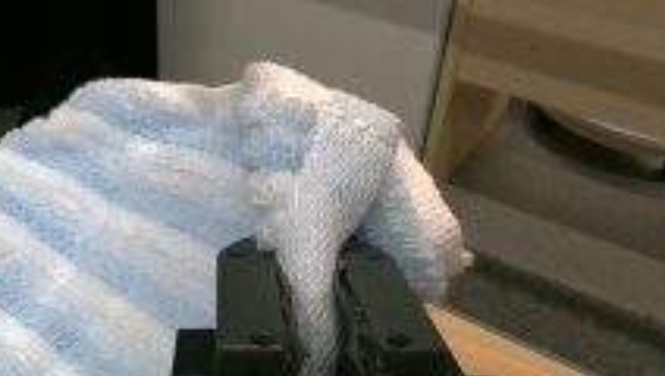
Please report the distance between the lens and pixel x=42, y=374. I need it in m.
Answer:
0.123 meters
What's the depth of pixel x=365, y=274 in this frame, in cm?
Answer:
9.5 centimeters
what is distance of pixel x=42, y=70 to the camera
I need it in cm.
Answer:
152.4 centimeters
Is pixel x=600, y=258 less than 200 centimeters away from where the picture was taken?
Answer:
yep
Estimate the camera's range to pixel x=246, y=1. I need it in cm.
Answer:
152.9 centimeters
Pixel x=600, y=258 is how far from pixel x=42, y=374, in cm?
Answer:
152.5 centimeters
